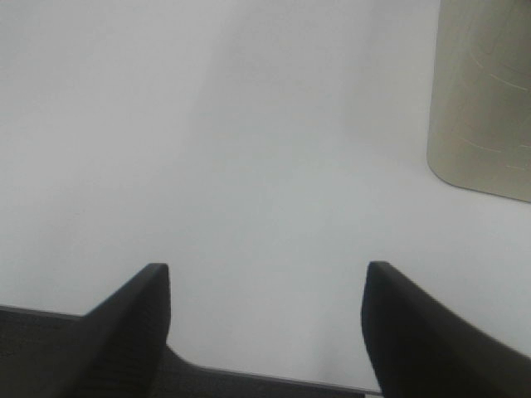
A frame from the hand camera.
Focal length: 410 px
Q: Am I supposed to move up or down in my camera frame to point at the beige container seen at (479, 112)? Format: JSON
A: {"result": "up"}
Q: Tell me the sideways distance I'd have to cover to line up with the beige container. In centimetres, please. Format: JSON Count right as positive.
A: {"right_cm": 16.0}
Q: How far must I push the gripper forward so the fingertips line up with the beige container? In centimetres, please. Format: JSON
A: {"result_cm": 20.0}
